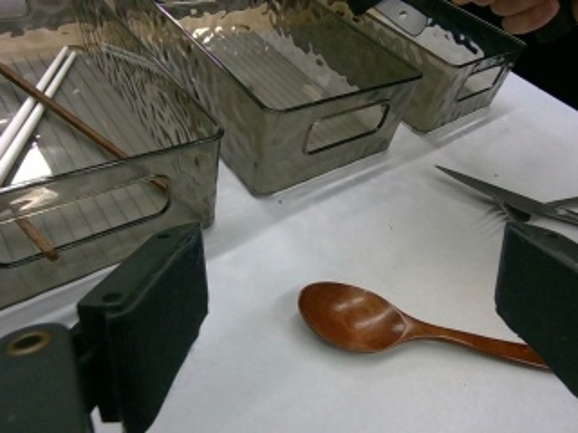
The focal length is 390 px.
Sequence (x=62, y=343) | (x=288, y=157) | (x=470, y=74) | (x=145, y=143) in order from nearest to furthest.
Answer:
(x=62, y=343) → (x=288, y=157) → (x=145, y=143) → (x=470, y=74)

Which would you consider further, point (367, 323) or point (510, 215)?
point (510, 215)

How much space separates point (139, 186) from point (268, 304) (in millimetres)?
124

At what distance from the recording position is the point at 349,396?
206 millimetres

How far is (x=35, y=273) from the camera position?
0.203m

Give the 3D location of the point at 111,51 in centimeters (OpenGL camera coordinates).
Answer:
(-14.0, 13.1, -32.2)

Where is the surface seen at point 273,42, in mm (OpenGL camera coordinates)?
(-17, 201, -455)

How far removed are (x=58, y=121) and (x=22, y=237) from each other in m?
0.110

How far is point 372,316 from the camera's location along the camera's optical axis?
0.222m

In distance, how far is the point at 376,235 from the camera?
28.7 centimetres

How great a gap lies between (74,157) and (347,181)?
0.202m

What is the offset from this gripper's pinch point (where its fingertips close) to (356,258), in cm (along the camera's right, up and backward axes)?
(2.8, -2.2, -15.7)

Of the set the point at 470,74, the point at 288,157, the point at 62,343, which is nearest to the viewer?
the point at 62,343

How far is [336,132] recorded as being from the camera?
35.9 centimetres

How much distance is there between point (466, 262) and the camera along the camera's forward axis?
0.283 metres

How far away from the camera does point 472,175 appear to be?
14.07 inches

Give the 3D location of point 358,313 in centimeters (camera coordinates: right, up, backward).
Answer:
(4.0, -5.5, -22.0)

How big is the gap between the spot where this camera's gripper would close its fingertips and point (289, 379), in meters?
0.126

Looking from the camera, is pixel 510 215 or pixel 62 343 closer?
pixel 62 343

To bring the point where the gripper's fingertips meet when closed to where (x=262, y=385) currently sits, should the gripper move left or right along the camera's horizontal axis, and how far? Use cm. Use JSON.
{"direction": "left", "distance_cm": 3.2}

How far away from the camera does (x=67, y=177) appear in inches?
6.92

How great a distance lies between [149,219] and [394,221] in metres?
0.177

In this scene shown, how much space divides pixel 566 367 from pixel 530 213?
29.7cm

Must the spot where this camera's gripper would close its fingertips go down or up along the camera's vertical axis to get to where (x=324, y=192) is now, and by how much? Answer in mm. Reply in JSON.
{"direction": "up", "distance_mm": 27}

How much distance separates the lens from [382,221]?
0.978ft

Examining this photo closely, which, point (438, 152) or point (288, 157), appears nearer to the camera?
point (288, 157)

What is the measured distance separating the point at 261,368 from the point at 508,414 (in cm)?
14.3
